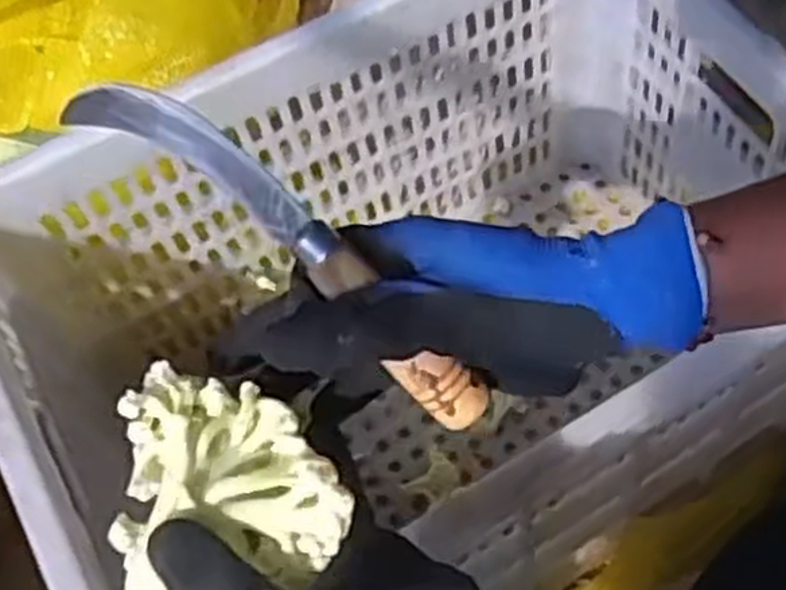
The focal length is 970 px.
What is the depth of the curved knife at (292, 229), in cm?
35.6
